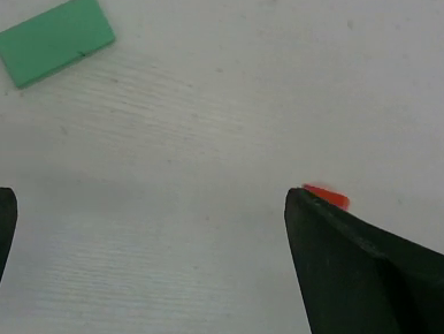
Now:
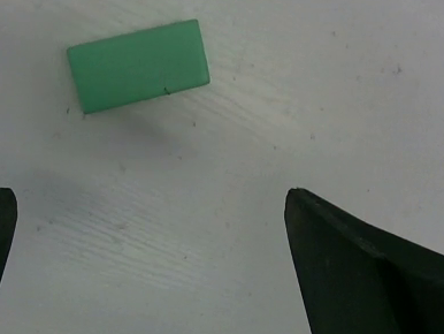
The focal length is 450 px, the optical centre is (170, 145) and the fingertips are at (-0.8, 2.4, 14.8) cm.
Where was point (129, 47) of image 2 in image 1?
[41, 25]
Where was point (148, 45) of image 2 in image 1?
[57, 19]
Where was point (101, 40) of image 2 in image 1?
[18, 25]
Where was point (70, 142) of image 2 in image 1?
[13, 118]
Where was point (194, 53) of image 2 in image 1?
[97, 19]
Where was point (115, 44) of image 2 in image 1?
[30, 25]
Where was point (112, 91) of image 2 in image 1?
[37, 63]
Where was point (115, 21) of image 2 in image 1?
[26, 9]
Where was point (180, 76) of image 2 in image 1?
[89, 40]
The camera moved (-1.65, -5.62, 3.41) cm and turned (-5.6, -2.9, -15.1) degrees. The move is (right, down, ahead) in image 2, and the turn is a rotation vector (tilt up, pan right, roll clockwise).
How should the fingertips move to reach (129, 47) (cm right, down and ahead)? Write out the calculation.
In image 1: (41, 25)
Lens distortion: small
Corrected for the turn = (41, 25) rotated by (5.6, 2.9, 15.1) degrees = (103, -49)
Shift in y = -49 − 47 = -96 px
Pixels from centre = -49 − 145 = -194 px
Depth = (focal length × move down − pixels from centre × move ahead) / shift = (450 × (-5.62) − (-194) × 3.41) / (-96) = (-2529 − (-661.54)) / (-96) = -1867.46 / (-96) = 19.5 cm
Right of the camera = (x − centre x) × depth / focal length = (129 − 170) × 19.5 / 450 = -1.8 cm
Down from the camera = (y − centre y) × depth / focal length = (47 − 145) × 19.5 / 450 = -4.2 cm
Offset = (right, down, depth) − fingertips = (-1.8, -4.2, 19.5) − (-0.8, 2.4, 14.8) = (-1.0, -6.6, 4.7) cm
Between the fingers? no
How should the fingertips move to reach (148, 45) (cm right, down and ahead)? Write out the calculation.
In image 1: (57, 19)
Lens distortion: small
Corrected for the turn = (57, 19) rotated by (5.6, 2.9, 15.1) degrees = (120, -51)
Shift in y = -51 − 45 = -96 px
Pixels from centre = -51 − 145 = -196 px
Depth = (focal length × move down − pixels from centre × move ahead) / shift = (450 × (-5.62) − (-196) × 3.41) / (-96) = (-2529 − (-668.36)) / (-96) = -1860.64 / (-96) = 19.4 cm
Right of the camera = (x − centre x) × depth / focal length = (148 − 170) × 19.4 / 450 = -0.9 cm
Down from the camera = (y − centre y) × depth / focal length = (45 − 145) × 19.4 / 450 = -4.3 cm
Offset = (right, down, depth) − fingertips = (-0.9, -4.3, 19.4) − (-0.8, 2.4, 14.8) = (-0.1, -6.7, 4.6) cm
Between the fingers? no
